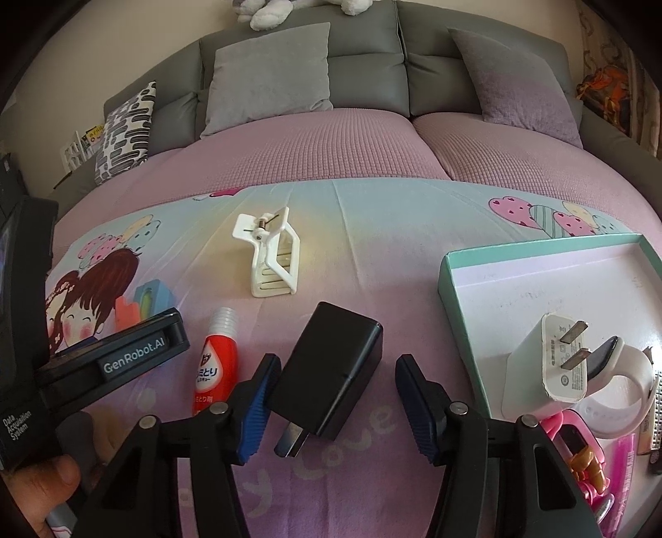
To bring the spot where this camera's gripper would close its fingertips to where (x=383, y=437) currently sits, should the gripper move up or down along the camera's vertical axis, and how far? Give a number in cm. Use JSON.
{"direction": "down", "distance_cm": 3.1}

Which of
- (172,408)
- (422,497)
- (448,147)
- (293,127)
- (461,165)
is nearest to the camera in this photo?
(422,497)

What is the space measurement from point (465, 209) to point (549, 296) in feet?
0.361

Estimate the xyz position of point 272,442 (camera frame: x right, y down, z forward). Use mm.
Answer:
(-31, 74, 108)

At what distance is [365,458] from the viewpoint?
0.099 m

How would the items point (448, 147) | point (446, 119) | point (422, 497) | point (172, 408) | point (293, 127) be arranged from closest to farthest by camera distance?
point (422, 497) < point (172, 408) < point (448, 147) < point (293, 127) < point (446, 119)

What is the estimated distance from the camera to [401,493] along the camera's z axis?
0.278ft

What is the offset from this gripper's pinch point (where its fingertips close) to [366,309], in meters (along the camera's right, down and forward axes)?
(0.018, -0.026, 0.022)

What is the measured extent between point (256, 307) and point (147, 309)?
8.7cm

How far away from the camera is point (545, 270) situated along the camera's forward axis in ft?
0.466

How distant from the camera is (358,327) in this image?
10.1 centimetres

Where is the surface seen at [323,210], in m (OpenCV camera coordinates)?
(-0.010, -0.073, 0.220)

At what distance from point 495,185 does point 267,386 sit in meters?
0.378

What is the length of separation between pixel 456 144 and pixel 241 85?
0.607 metres

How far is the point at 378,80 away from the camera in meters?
0.581

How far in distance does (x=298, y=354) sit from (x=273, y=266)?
6.5 cm

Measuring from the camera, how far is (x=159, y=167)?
1.630ft

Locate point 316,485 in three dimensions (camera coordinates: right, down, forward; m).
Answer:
(-0.009, 0.089, 0.093)

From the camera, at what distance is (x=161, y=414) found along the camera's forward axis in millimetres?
118

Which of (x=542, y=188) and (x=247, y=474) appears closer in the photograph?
(x=247, y=474)

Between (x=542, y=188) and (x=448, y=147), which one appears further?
(x=448, y=147)

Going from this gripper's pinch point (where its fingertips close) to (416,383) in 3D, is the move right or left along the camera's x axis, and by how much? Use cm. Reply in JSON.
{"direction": "right", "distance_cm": 2.9}

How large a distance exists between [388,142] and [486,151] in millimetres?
171

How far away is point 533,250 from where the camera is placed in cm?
13.2

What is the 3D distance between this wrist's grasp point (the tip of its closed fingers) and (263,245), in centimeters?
8.0

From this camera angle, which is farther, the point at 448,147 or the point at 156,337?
the point at 448,147

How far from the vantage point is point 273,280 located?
0.174 m
